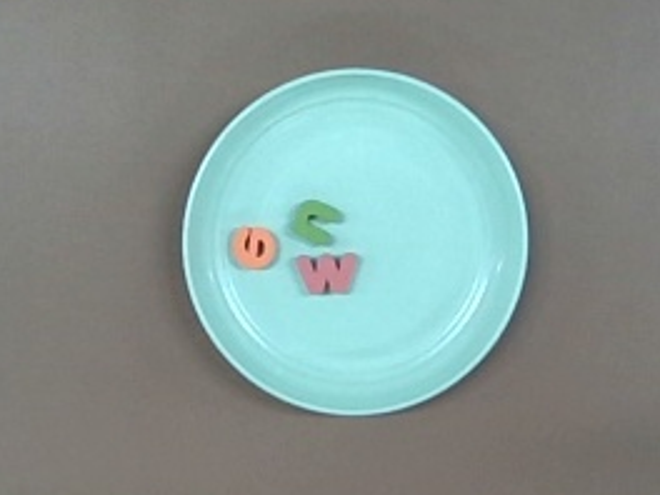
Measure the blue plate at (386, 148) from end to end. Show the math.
True size ≈ 19.7 cm
Opposite edges: (183, 242), (526, 242)
Size in pixels = 526 - 183 = 343 px
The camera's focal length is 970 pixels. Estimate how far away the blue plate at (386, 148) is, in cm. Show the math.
Depth = focal length * true size / size in pixels = 970 * 19.7 / 343 = 55.7 cm
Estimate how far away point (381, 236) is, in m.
0.58
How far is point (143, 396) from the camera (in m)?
0.60
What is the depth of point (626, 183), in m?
0.57
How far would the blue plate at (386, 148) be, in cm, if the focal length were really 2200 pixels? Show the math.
Depth = focal length * true size / size in pixels = 2200 * 19.7 / 343 = 126.4 cm
